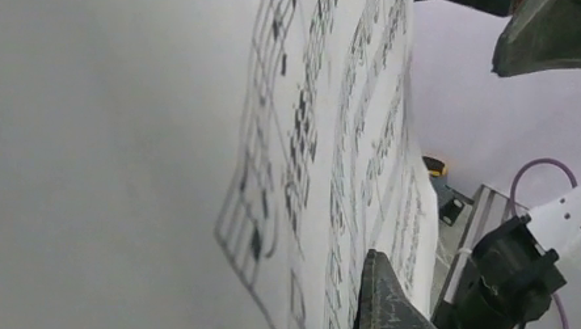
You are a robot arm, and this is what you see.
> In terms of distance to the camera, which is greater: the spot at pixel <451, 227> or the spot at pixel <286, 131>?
the spot at pixel <451, 227>
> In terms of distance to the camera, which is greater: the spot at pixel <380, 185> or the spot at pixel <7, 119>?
the spot at pixel <380, 185>
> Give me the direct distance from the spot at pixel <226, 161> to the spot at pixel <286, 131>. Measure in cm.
about 1.8 cm
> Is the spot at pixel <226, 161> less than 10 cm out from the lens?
yes
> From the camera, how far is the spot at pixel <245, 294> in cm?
about 6.4 cm
